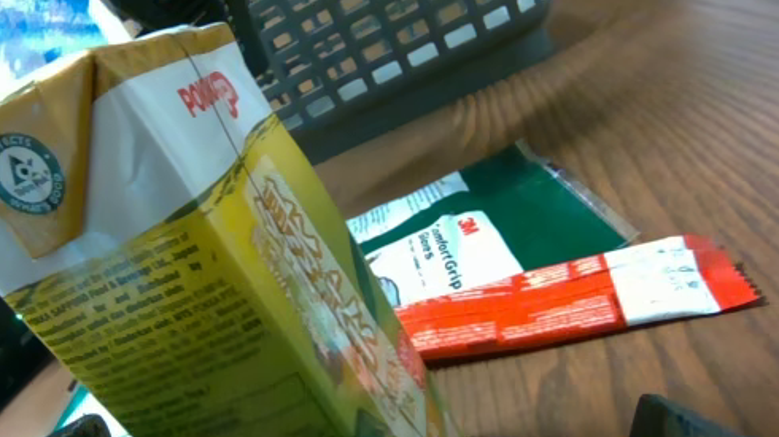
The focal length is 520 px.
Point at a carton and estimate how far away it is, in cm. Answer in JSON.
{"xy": [124, 193], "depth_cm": 7.0}
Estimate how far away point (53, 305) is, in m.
0.079
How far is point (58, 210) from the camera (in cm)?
7.2
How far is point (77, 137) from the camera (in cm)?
6.8
